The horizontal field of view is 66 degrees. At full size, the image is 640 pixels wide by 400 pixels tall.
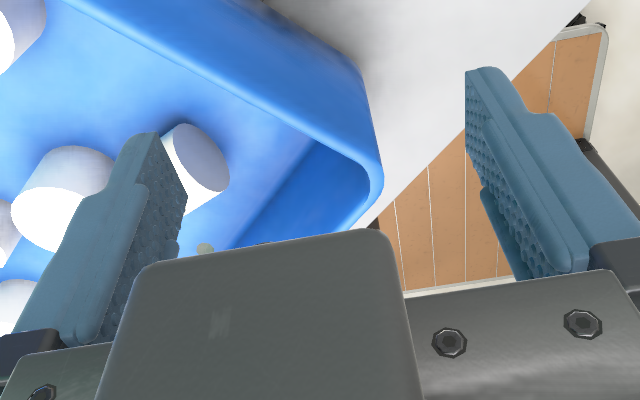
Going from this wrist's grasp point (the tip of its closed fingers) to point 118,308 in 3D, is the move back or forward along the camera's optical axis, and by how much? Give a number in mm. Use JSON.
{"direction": "back", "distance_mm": 43}

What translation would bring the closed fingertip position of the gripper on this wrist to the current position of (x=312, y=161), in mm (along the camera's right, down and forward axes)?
(-4, -9, 204)

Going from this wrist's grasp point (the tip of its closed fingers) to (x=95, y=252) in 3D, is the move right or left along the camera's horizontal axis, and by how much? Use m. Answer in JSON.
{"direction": "left", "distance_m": 0.050}

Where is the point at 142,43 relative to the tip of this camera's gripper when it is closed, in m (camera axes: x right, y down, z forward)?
(-0.073, -0.046, 0.049)

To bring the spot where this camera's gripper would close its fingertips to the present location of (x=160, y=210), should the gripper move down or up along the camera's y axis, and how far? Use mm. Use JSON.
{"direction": "down", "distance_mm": 23}

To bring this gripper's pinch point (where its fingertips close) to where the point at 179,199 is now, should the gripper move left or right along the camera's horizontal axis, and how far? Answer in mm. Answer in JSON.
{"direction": "left", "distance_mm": 44}

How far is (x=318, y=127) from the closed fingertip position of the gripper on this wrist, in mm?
83

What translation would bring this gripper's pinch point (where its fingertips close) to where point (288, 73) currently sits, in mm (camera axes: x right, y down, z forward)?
(-15, -47, 101)

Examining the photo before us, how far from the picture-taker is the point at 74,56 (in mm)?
325

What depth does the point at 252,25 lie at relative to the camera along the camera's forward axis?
274mm

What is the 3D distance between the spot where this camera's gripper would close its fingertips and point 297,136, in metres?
0.22

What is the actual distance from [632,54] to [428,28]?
42.67 inches

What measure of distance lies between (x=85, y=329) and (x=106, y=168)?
11.81 inches

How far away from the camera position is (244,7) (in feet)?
0.93

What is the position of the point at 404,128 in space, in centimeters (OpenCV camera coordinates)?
(6.6, -5.6, 38.0)

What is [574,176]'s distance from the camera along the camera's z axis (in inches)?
3.94

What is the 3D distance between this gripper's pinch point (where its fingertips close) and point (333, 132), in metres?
0.09

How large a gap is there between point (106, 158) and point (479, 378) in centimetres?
36.7

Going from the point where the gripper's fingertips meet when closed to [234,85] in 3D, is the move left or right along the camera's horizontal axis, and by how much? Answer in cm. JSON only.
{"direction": "left", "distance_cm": 3.7}

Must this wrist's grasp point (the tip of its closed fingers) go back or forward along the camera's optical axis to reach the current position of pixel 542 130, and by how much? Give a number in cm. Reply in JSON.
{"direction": "back", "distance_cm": 4.4}
